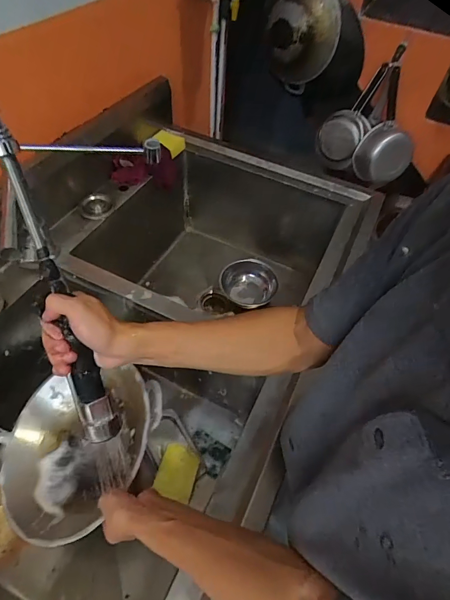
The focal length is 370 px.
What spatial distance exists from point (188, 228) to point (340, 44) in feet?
2.376

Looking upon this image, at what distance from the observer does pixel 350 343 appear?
358 millimetres

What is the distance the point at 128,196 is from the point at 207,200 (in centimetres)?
33.8

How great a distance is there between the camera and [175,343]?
0.436 meters

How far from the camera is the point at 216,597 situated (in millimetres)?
374

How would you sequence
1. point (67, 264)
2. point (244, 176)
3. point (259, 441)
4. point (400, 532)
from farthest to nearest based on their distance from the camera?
point (244, 176), point (67, 264), point (259, 441), point (400, 532)

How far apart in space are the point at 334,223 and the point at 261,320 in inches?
31.79

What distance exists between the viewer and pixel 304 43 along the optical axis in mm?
1065

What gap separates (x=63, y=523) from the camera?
57.7 centimetres

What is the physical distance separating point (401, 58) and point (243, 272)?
32.34 inches

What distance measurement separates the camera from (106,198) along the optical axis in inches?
35.91

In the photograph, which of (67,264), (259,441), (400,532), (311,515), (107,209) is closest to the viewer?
(400,532)

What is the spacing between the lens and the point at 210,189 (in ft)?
3.902

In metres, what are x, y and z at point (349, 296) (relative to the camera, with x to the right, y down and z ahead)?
(0.129, -0.003, 0.379)

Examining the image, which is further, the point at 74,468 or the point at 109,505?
the point at 74,468

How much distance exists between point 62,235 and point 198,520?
2.132 feet

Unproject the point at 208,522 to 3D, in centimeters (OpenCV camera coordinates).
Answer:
(-1.9, 26.4, 43.6)

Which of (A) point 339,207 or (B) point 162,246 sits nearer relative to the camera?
(A) point 339,207

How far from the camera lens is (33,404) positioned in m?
0.704

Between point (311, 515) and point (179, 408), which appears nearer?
point (311, 515)

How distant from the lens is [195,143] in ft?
3.580

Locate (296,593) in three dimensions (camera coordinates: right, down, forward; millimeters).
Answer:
(66, 269, 337)

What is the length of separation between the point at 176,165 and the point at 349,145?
61.6cm
